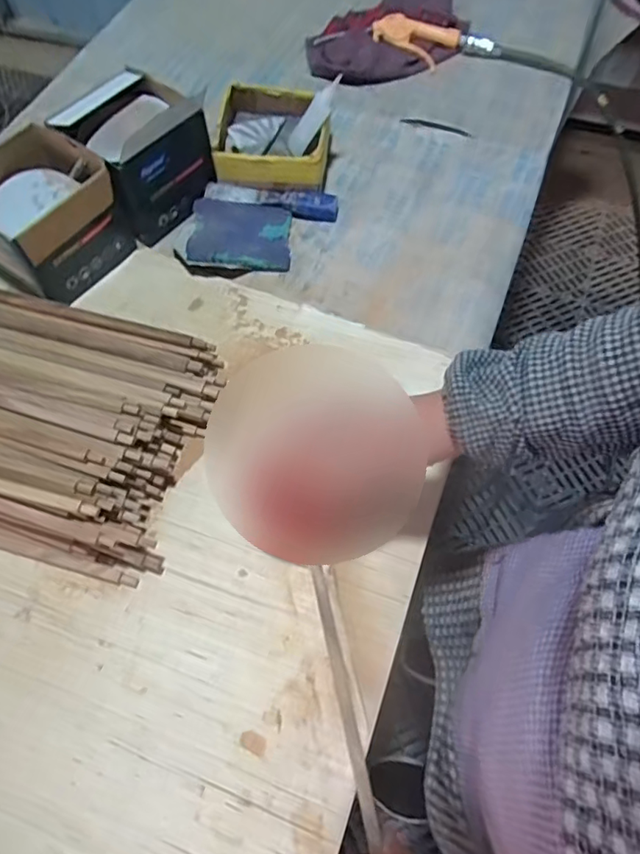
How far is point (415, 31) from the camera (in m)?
0.83
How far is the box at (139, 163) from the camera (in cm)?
67.4
